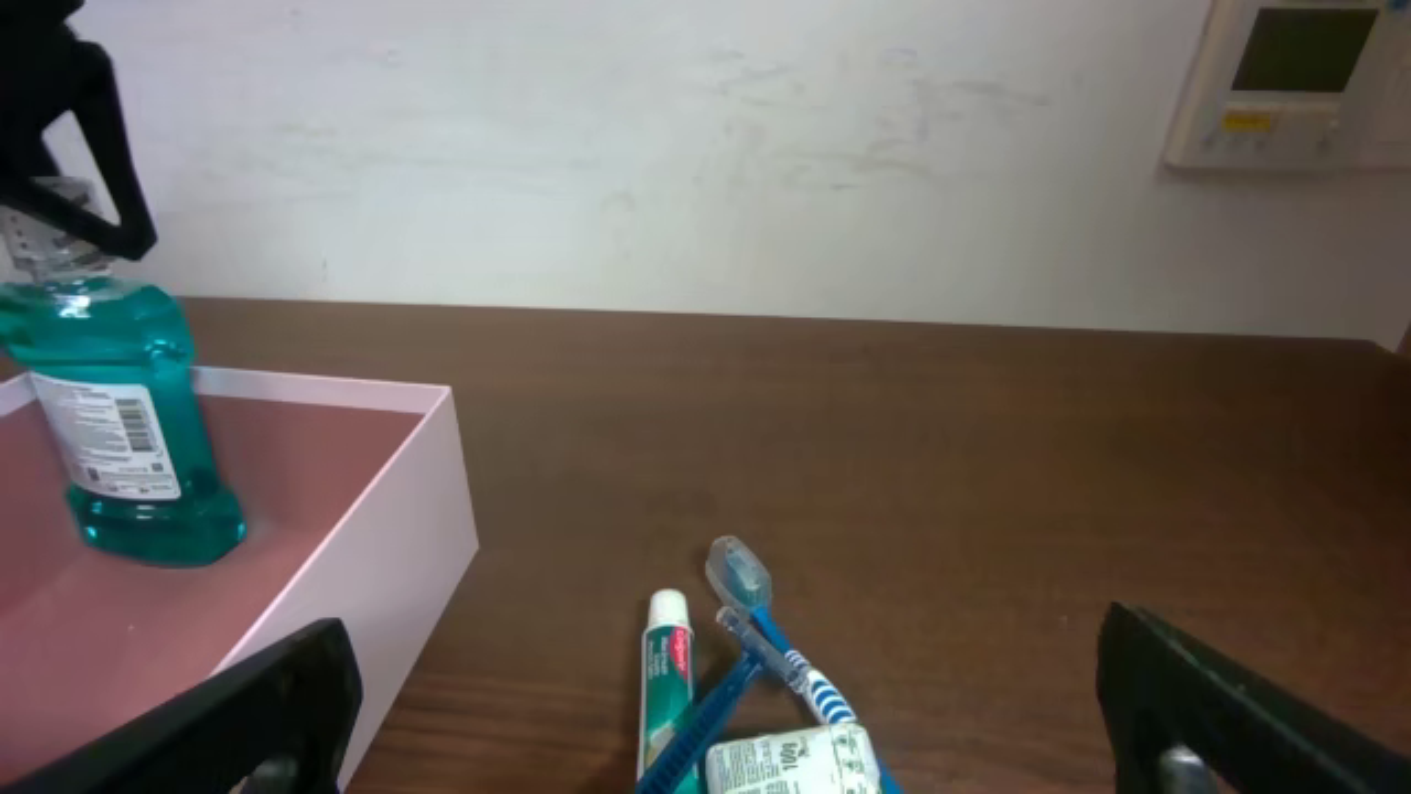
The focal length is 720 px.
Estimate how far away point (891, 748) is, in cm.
26.7
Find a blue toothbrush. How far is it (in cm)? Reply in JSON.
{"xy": [737, 574], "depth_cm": 32.1}
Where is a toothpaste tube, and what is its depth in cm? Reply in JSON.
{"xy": [669, 680], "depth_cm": 26.7}
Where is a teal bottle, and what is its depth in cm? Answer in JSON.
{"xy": [95, 331], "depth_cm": 27.6}
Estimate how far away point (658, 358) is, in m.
0.555
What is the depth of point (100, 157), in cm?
27.0
